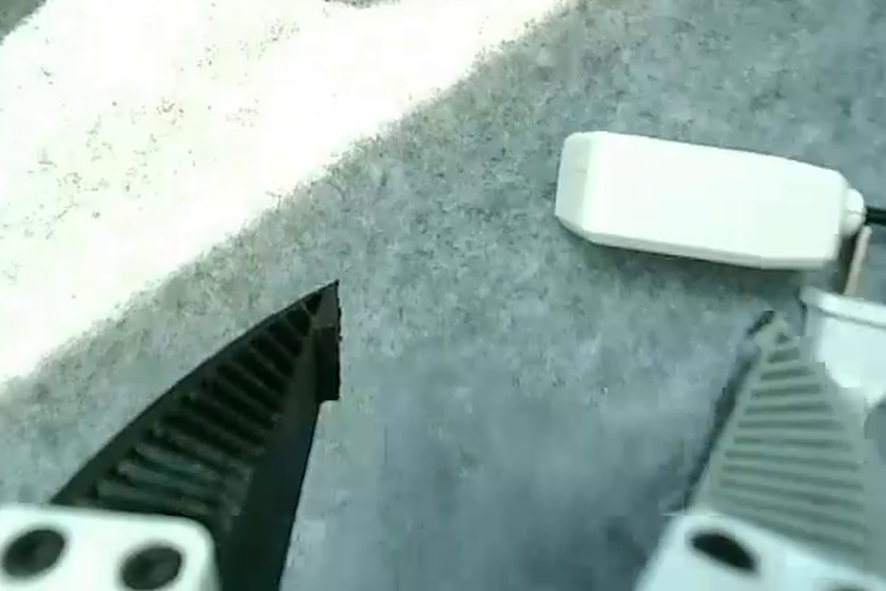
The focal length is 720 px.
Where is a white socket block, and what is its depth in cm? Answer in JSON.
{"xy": [705, 201], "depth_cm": 13.4}
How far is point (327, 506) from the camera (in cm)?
17.4
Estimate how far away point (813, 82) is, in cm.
15.8
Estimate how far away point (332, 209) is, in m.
0.175
